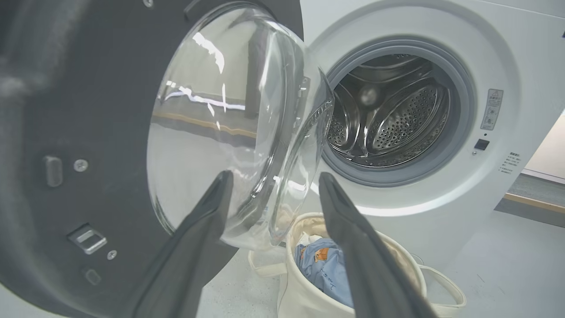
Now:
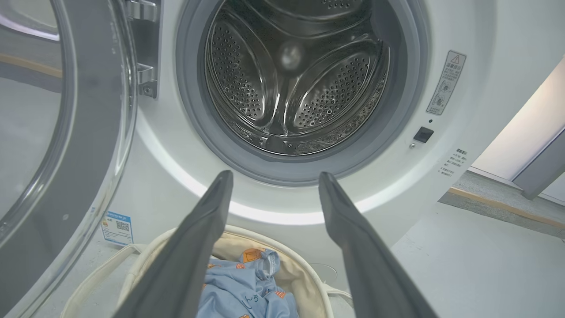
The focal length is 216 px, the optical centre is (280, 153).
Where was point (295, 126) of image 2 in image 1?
[374, 148]
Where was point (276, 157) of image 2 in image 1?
[368, 168]
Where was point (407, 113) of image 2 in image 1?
[465, 130]
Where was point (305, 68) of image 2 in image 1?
[381, 102]
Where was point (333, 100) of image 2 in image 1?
[406, 124]
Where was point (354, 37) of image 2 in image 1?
[421, 75]
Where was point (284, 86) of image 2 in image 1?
[363, 118]
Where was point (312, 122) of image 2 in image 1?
[389, 143]
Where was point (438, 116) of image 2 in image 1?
[490, 131]
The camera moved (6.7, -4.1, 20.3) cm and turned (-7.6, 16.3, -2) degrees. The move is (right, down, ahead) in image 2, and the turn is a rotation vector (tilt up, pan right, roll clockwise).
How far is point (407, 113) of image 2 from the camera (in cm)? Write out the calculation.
Match in image 1: (465, 130)
Lens distortion: too large to triangulate
Estimated depth ≈ 28.8 cm
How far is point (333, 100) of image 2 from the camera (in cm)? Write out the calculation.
Match in image 1: (406, 124)
Lens distortion: small
Corrected for the turn = (406, 124) rotated by (7.6, -16.3, 2) degrees = (337, 102)
Disparity in x = 337 - 333 = 4 px, too small to triangulate
Estimated depth ≈ 59.0 cm
